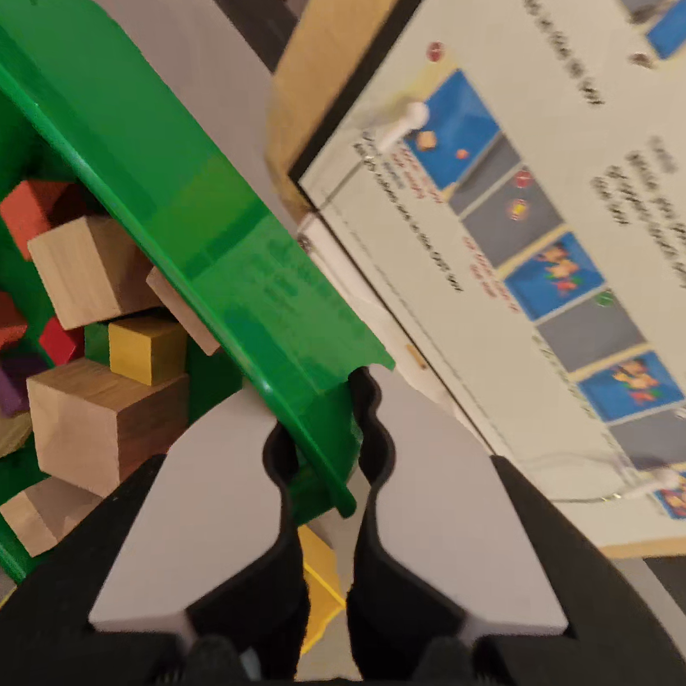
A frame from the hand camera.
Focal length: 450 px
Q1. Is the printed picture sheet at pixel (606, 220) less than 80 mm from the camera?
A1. Nope

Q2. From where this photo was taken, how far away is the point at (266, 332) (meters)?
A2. About 0.115 m

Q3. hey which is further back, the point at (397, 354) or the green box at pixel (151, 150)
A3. The point at (397, 354)

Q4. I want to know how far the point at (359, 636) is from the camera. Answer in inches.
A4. About 17.0 in

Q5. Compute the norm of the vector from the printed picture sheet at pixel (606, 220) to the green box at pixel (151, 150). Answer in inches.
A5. About 6.9 in

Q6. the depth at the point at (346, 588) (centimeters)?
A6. About 44.3 cm

